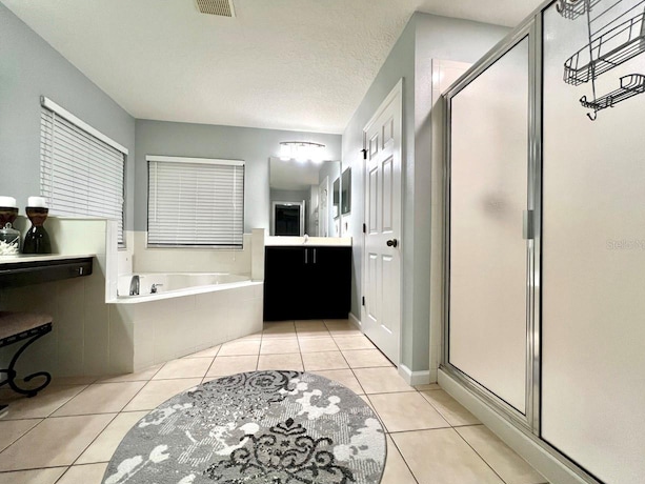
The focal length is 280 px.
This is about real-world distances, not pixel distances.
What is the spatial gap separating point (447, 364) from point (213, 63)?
2799 mm

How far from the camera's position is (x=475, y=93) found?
1.51 meters

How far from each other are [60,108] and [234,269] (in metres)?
2.15

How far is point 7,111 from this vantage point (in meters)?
1.76

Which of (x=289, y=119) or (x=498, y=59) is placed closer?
(x=498, y=59)

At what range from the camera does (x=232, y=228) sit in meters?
3.54

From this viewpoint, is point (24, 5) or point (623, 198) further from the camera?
point (24, 5)

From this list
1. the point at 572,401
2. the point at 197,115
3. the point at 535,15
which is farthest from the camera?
the point at 197,115

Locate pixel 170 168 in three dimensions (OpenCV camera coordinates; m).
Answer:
(-1.86, -0.90, 3.41)

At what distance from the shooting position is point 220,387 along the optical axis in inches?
65.2

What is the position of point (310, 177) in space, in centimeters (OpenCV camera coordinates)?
(-15, -83, 357)

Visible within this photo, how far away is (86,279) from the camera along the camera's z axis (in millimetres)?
1805

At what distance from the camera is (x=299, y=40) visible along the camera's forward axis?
6.57ft

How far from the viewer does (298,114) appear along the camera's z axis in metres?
3.13

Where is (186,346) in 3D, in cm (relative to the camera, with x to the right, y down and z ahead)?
(-106, 81, 215)

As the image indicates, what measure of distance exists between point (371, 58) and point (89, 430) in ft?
9.47

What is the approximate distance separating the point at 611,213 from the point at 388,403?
4.23 feet

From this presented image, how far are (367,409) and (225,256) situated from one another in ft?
8.58

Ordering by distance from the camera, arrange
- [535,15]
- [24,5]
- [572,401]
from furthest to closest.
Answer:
[24,5] → [535,15] → [572,401]

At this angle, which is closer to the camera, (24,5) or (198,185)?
(24,5)

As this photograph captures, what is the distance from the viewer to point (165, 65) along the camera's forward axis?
2.29 metres

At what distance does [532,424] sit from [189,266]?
340 cm

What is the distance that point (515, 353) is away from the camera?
4.09ft
